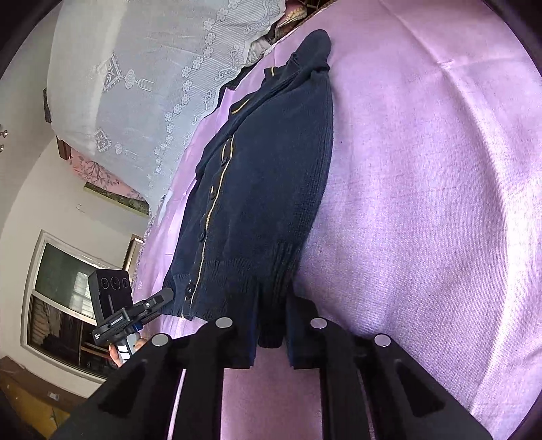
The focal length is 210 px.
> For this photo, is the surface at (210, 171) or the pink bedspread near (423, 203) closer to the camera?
the pink bedspread near (423, 203)
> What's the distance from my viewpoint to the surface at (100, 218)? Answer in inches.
57.4 in
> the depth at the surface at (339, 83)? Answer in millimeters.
150 mm
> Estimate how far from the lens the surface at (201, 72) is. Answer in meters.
0.562 m
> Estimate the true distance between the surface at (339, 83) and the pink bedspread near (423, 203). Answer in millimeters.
146 mm
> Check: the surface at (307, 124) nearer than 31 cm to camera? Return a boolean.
true
